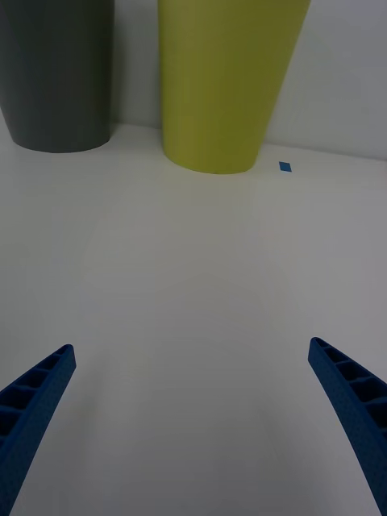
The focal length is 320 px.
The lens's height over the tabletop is 205 mm.
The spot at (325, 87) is 109 mm above the tabletop.
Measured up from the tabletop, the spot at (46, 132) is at 31 mm.
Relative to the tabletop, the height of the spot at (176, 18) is 183 mm.
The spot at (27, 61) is 121 mm above the tabletop.
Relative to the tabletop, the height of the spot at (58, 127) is 38 mm.
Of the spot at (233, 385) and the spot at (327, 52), the spot at (233, 385) is lower.
